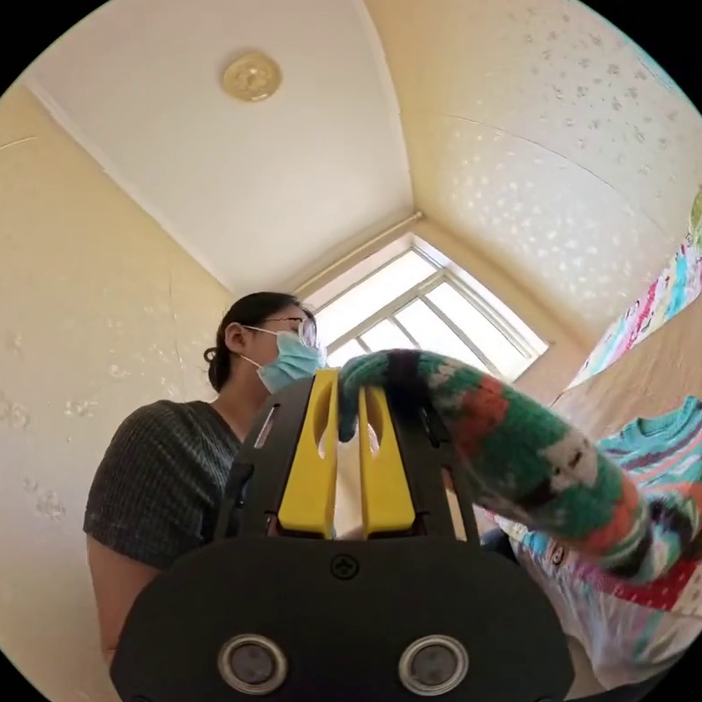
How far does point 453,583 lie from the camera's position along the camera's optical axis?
3.5 centimetres

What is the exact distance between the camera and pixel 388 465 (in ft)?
0.23

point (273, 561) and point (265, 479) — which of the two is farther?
point (265, 479)

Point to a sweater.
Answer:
(537, 472)

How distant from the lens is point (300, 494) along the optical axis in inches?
2.43

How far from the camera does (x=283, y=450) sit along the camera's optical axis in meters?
0.07

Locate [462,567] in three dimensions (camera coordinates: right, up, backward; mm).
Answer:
(25, -47, -38)

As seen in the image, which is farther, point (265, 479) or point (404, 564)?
point (265, 479)

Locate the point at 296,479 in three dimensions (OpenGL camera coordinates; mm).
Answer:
(-16, -38, -66)

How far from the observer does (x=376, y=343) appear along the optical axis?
284.4 centimetres

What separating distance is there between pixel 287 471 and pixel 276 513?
0.01 metres

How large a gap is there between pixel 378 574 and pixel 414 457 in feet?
0.13

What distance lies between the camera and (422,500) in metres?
0.06

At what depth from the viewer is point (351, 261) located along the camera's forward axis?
2887 mm

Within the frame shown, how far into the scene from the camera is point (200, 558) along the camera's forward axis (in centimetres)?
3.7

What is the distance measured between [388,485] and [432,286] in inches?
125.03
